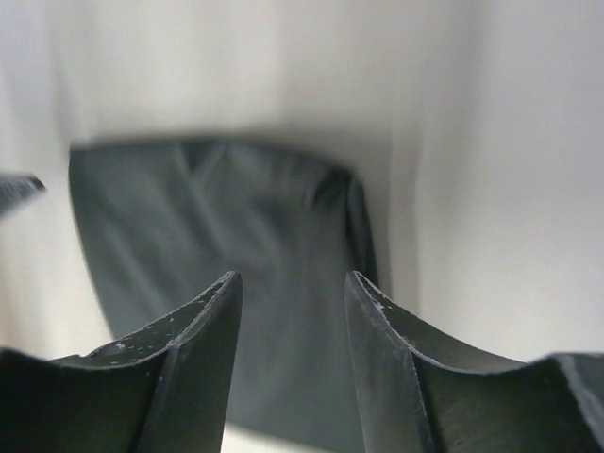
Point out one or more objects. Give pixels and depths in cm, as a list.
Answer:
- shirt [218, 217]: 24.5 cm

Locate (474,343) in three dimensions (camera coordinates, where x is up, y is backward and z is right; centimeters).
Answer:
(-6.2, -19.9, 9.4)

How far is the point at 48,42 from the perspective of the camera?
0.305 m

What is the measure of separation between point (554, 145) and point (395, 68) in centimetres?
8.2

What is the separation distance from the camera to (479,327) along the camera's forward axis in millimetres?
196

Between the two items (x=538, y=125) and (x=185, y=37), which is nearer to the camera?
(x=538, y=125)

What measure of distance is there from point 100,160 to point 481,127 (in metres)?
0.269

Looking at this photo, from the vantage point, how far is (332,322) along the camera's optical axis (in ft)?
0.755

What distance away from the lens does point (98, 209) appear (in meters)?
0.296

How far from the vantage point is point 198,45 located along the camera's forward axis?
23.7 centimetres

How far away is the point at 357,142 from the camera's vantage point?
20.3 cm

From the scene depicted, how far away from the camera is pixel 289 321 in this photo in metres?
0.245

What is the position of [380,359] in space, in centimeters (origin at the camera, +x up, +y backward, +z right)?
(-3.1, -8.9, 1.9)

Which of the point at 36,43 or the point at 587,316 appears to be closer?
the point at 587,316

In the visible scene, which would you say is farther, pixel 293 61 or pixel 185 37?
pixel 185 37

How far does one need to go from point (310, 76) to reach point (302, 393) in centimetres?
20.3

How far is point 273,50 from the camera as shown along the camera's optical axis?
21.4cm

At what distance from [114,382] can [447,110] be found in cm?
18.1
